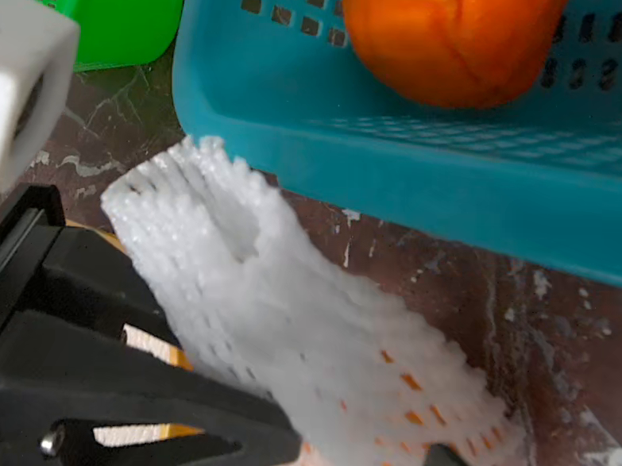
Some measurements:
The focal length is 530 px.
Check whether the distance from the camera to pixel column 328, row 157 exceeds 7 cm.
yes
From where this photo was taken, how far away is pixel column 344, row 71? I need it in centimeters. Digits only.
21.9
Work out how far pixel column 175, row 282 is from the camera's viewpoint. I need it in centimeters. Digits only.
12.7
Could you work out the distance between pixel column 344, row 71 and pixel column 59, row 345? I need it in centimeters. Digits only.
14.8
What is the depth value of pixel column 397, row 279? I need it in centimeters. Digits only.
24.6
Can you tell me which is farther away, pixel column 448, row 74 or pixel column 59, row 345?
pixel column 448, row 74
